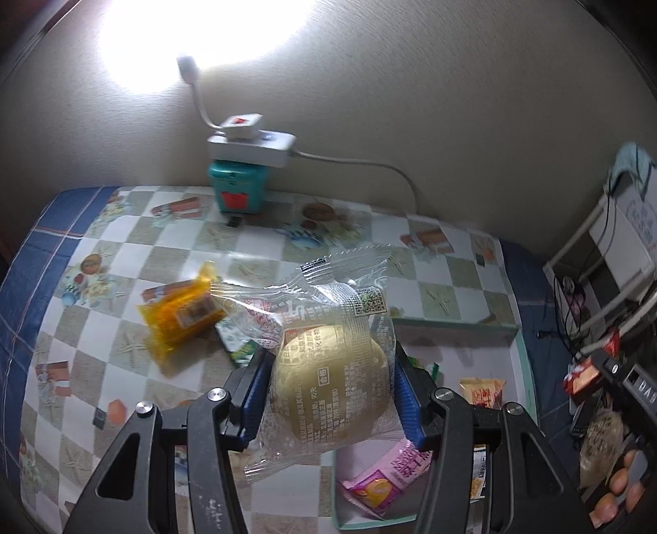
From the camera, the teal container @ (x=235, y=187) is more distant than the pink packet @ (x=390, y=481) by 0.154 m.
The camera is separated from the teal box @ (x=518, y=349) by 0.302 m.
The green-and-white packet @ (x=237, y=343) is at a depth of 0.241 m.
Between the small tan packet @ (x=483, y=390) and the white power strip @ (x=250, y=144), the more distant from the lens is the white power strip.
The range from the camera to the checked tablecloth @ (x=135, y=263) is 0.290 m.
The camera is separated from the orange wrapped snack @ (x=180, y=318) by 0.229 m.
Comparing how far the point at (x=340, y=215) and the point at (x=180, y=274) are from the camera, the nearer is the point at (x=180, y=274).
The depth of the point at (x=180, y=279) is 0.293 m.
